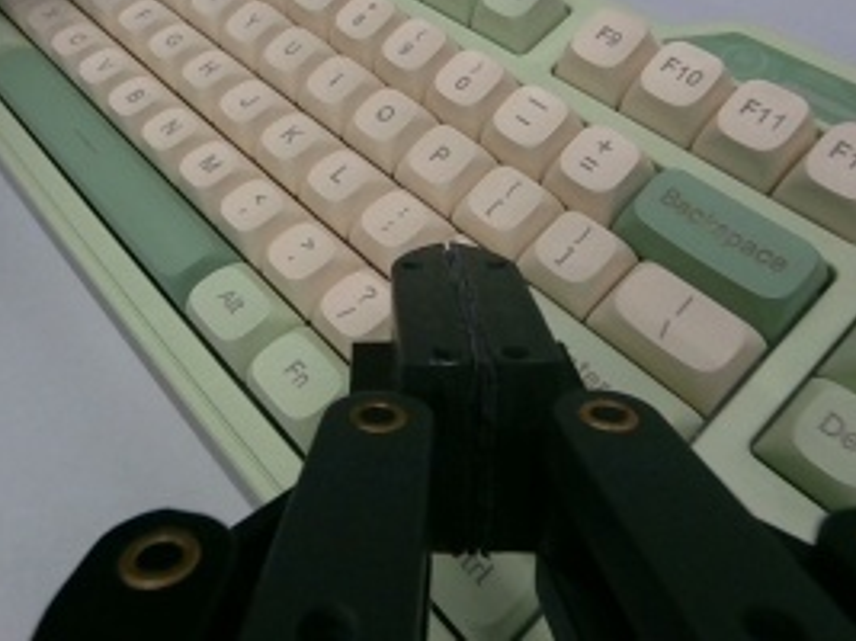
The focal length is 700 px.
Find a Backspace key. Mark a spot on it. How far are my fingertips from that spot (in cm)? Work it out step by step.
Where the fingertips would meet: at (441, 296), depth ≈ 11.2 cm
Backspace key: at (722, 245), depth ≈ 12.8 cm
Forward = object depth − fingertip depth = 12.8 − 11.2 = 1.6 cm
Right of the fingertips ≈ 5.3 cm
Down from the fingertips ≈ -0.8 cm
Distance = √(forward² + right² + down²) = √(1.6² + 5.3² + (-0.8)²) = 5.6 cm
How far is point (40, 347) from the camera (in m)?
0.184
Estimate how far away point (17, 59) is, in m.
0.210
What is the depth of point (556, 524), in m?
0.068
